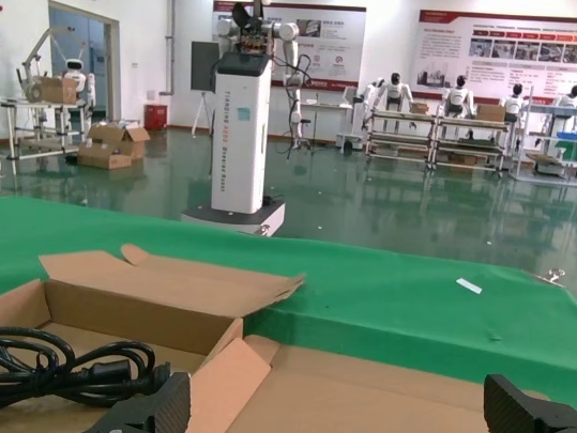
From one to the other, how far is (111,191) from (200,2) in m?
4.148

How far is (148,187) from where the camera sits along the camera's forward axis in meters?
4.065

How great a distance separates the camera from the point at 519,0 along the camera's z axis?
5.625m

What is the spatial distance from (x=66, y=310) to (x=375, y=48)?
646.5 cm

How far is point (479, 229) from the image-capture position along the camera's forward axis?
3.516 meters

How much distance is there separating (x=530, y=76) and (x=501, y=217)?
318.8cm

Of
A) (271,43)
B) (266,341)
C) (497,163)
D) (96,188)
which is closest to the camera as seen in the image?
(266,341)

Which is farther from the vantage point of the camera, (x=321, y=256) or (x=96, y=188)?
(x=96, y=188)

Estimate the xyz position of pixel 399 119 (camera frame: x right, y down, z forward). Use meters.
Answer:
(1.570, -1.373, 5.826)

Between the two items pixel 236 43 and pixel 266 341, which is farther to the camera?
pixel 236 43

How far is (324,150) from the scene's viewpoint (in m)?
6.403

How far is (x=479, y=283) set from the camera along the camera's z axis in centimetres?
66.4

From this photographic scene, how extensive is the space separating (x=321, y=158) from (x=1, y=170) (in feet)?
12.280

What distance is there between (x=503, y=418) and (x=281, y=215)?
2.793 metres

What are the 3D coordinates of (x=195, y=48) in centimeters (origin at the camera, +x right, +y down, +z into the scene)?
(-144.1, -261.0, 650.4)

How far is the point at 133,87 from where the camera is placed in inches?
254.95

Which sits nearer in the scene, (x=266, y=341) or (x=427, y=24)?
(x=266, y=341)

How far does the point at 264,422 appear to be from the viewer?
1.174 feet

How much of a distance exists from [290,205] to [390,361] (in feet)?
11.080

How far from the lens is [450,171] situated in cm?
563.0

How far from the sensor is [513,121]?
17.787ft

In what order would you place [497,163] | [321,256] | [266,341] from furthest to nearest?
[497,163] → [321,256] → [266,341]

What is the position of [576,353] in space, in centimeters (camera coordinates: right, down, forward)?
(34.8, 16.6, 49.1)
